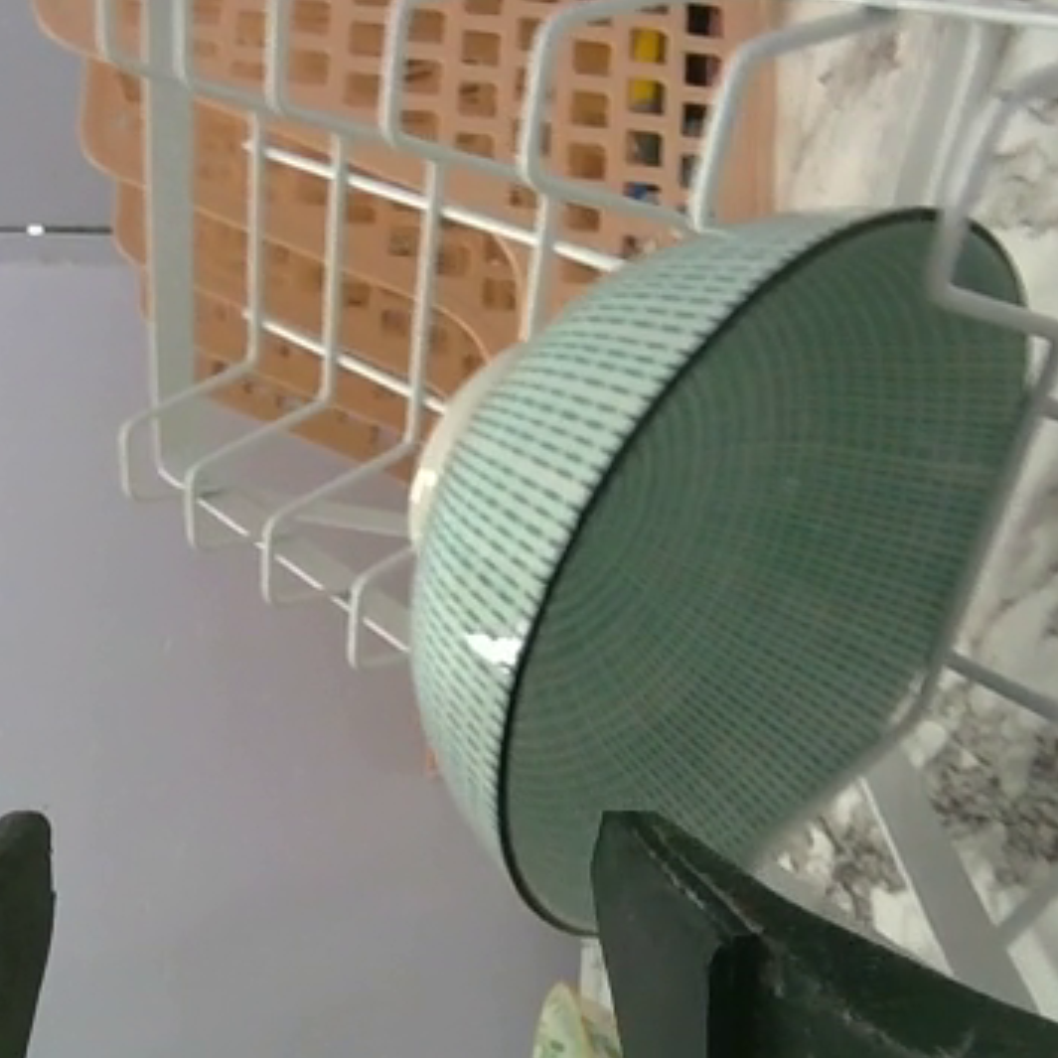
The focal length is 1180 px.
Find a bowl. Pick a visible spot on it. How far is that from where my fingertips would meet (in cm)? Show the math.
Where the fingertips would meet: pixel (324, 832), depth ≈ 14.9 cm
Bowl: pixel (725, 526), depth ≈ 18.4 cm
Forward = object depth - fingertip depth = 18.4 - 14.9 = 3.5 cm
Right of the fingertips ≈ 6.1 cm
Down from the fingertips ≈ -4.4 cm
Total distance = sqrt(forward^2 + right^2 + down^2) = sqrt(3.5^2 + 6.1^2 + (-4.4)^2) = 8.3 cm
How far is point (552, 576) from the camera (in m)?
0.131
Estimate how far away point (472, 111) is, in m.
0.426
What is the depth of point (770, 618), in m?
0.196
